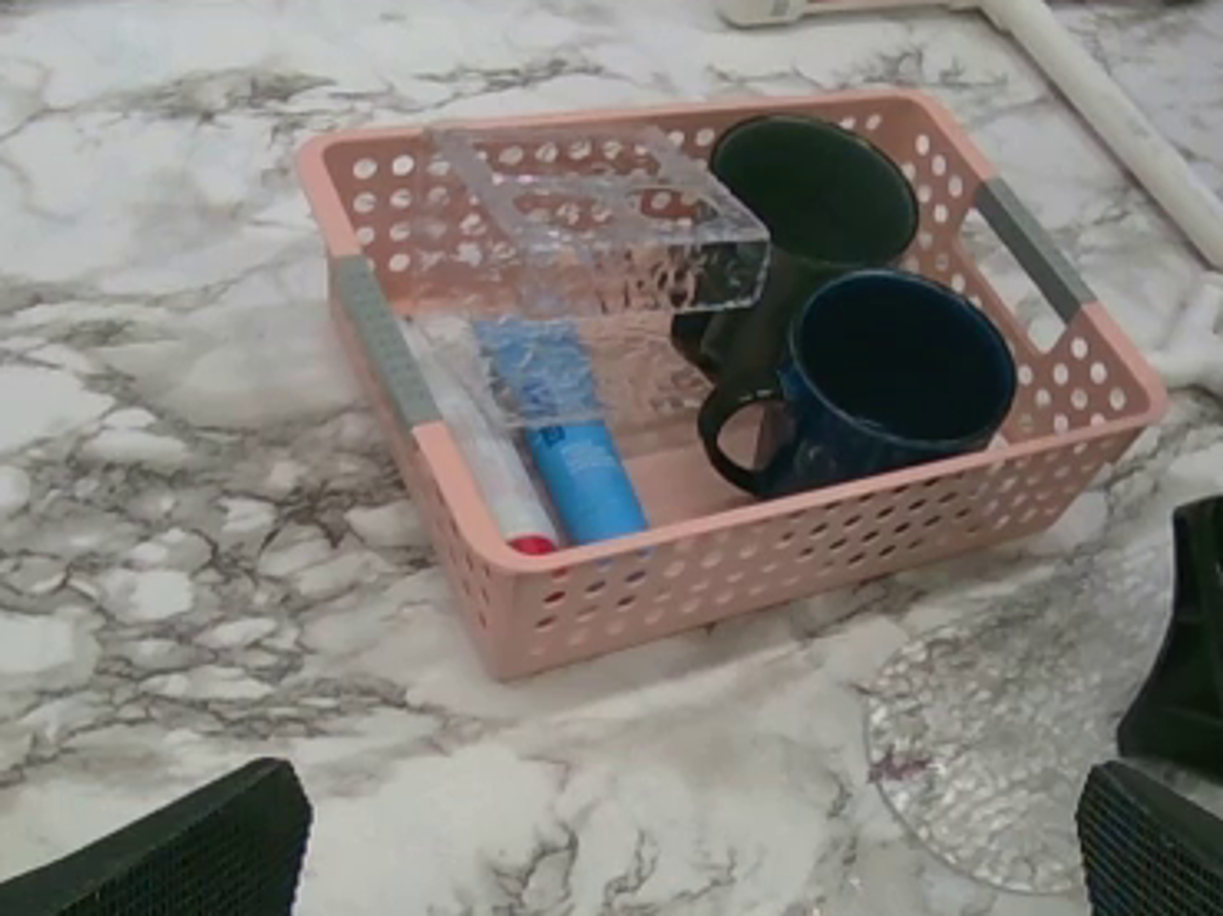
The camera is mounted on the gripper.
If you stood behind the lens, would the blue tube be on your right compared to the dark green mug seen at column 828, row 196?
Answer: no
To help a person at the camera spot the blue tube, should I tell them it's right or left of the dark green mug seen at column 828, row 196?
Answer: left
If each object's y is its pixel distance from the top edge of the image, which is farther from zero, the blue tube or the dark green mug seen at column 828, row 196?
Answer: the blue tube
